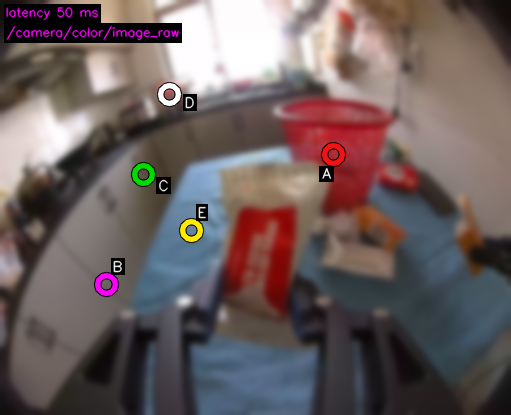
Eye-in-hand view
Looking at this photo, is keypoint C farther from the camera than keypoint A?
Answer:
yes
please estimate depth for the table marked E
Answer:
The camera sees the table marked E at a depth of 37.6 cm.
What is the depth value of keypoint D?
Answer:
Looking through the camera, keypoint D is about 138.8 cm away.
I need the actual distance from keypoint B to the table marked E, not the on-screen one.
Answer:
The distance separating keypoint B and the table marked E is roughly 76.5 cm.
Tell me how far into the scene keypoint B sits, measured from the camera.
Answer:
From the viewpoint of this photo, keypoint B is 72.1 cm away.
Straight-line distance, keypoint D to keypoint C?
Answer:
A straight line from keypoint D to keypoint C would be 78.9 cm long.
